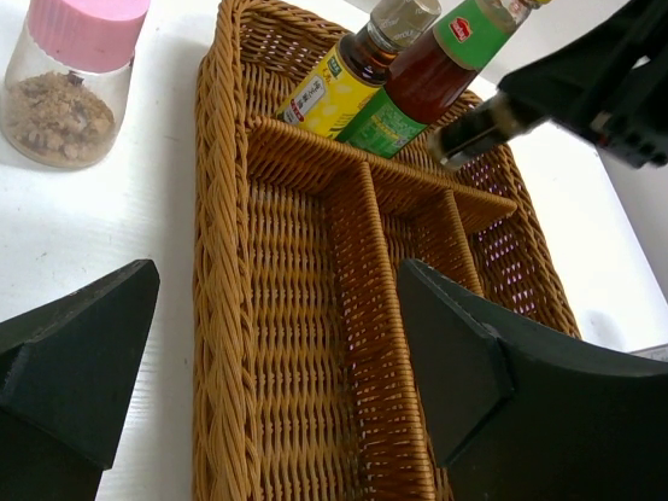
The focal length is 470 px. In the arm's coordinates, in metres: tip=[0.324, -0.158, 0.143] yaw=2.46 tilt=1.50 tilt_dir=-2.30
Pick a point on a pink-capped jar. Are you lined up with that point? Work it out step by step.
Pink-capped jar: pixel (66, 79)
Spot straight below the gripper: (146, 372)
Gap right in the picture ≈ -0.078 m
Gap up in the picture ≈ 0.103 m
Picture right, in the arm's axes = (cos(yaw), sin(yaw)) = (cos(2.46), sin(2.46)) = (-0.777, 0.630)
Picture up, in the arm's axes = (-sin(yaw), cos(yaw)) = (-0.630, -0.777)
Move = gap right × picture right + gap up × picture up = -0.078 × (-0.777, 0.630) + 0.103 × (-0.630, -0.777) = (-0.004, -0.129) m
New position = tip + move = (0.324, -0.158) + (-0.004, -0.129) = (0.320, -0.287) m
Length of the move = √((-0.004)² + (-0.129)²) = 0.129 m
Lined up (within 0.02 m)? 0.129 ≥ 0.02, so no
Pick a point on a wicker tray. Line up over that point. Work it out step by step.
Wicker tray: pixel (308, 413)
Spot straight below the gripper: (146, 372)
Gap right in the picture ≈ 0.093 m
Gap up in the picture ≈ -0.012 m
Picture right, in the arm's axes = (cos(yaw), sin(yaw)) = (cos(2.46), sin(2.46)) = (-0.777, 0.630)
Picture up, in the arm's axes = (-sin(yaw), cos(yaw)) = (-0.630, -0.777)
Move = gap right × picture right + gap up × picture up = 0.093 × (-0.777, 0.630) + (-0.012) × (-0.630, -0.777) = (-0.065, 0.068) m
New position = tip + move = (0.324, -0.158) + (-0.065, 0.068) = (0.259, -0.090) m
Length of the move = √((-0.065)² + 0.068²) = 0.094 m
Lined up before the move (within 0.02 m)? 0.094 ≥ 0.02, so no
